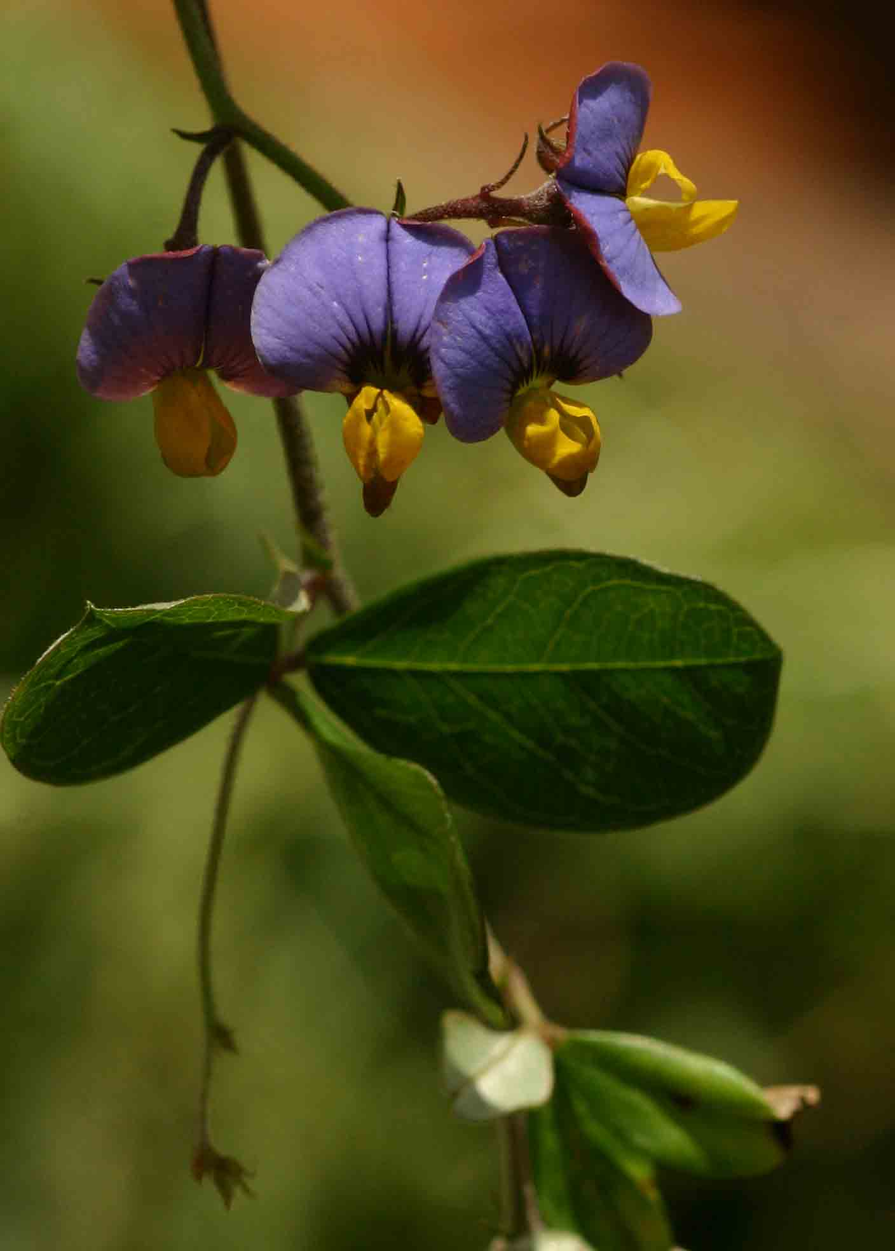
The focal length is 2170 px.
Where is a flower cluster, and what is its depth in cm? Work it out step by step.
Location: (418, 313)
Opposite edges: (88, 388), (729, 223)
Size in the image = √((729 − 88)² + (388 − 223)²) = 662 px
Physical size ≈ 4.3 cm
Depth = focal length × physical size ÷ size in the image = 2170 × 4.3 ÷ 662 = 14.1 cm
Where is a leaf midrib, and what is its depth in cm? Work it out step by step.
Location: (533, 665)
Opposite edges: (308, 665), (777, 658)
Size in the image = √((777 − 308)² + (665 − 658)²) = 469 px
Physical size ≈ 3.4 cm
Depth = focal length × physical size ÷ size in the image = 2170 × 3.4 ÷ 469 = 15.7 cm
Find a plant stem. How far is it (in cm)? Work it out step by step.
Location: (205, 917)
Opposite edges: (202, 1146), (250, 696)
Size in the image = √((250 − 202)² + (1146 − 696)²) = 453 px
Physical size ≈ 3.5 cm
Depth = focal length × physical size ÷ size in the image = 2170 × 3.5 ÷ 453 = 16.8 cm
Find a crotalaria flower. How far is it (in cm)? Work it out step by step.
Location: (362, 329)
Opposite edges: (347, 209), (379, 512)
Size in the image = √((379 − 347)² + (512 − 209)²) = 305 px
Physical size ≈ 1.9 cm
Depth = focal length × physical size ÷ size in the image = 2170 × 1.9 ÷ 305 = 13.5 cm
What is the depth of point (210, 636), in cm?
15.1
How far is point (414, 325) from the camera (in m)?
0.141
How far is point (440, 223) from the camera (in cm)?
13.8
